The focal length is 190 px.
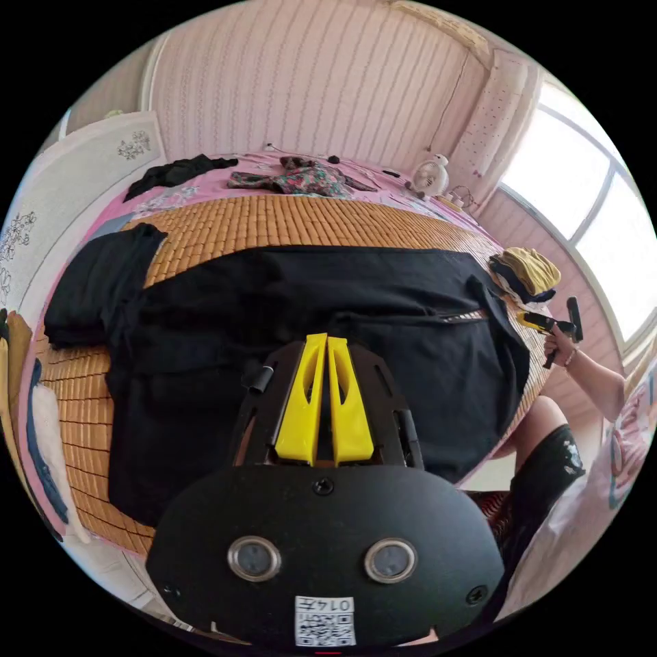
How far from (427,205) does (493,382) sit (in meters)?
0.99

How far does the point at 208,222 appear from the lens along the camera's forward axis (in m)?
0.38

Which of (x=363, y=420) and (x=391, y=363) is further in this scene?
(x=391, y=363)

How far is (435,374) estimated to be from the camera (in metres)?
0.27

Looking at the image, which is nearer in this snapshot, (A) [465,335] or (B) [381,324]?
(B) [381,324]

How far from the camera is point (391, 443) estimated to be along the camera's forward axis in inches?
2.45

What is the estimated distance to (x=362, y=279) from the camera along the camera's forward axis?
1.188 ft

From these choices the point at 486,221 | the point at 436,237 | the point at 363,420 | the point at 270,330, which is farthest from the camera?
the point at 486,221

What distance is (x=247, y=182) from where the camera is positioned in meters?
0.54

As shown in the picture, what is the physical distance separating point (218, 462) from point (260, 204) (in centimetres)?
60.8

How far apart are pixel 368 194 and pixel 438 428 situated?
0.86 meters

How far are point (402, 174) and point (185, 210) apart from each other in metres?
1.72

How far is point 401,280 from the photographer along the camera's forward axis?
38.9cm

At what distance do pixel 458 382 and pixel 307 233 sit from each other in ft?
1.46

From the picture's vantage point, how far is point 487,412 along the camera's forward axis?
0.861 ft

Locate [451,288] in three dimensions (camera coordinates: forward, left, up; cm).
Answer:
(42.9, -31.0, 11.9)

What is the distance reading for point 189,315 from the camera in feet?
0.79

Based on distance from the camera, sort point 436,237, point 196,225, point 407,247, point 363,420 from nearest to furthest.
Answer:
point 363,420 < point 196,225 < point 407,247 < point 436,237

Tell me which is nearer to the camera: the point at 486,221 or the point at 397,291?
the point at 397,291

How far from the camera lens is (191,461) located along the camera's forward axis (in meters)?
0.15

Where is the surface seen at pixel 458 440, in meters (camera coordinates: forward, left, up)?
(0.228, -0.196, -0.161)

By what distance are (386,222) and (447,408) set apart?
1.836 ft

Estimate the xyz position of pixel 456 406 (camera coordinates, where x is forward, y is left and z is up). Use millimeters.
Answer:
(257, -203, -114)
